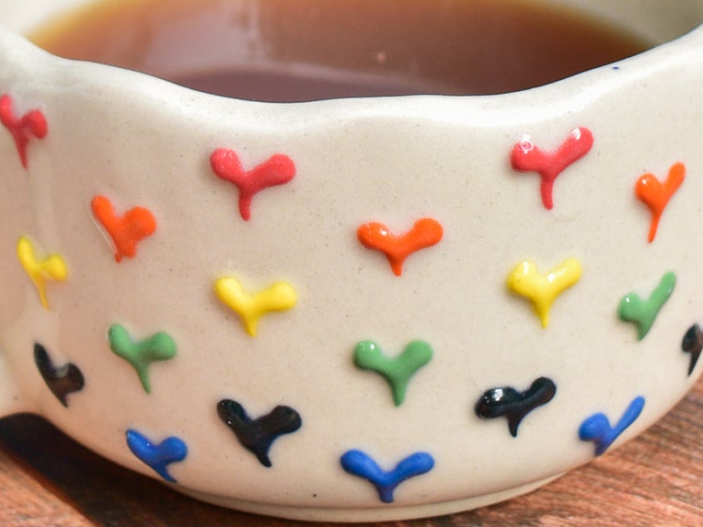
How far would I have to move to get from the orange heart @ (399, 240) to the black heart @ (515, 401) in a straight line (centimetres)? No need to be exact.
3 centimetres.

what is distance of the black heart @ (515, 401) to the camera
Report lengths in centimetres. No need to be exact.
31 centimetres.

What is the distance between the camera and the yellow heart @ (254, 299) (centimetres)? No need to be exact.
30 centimetres.

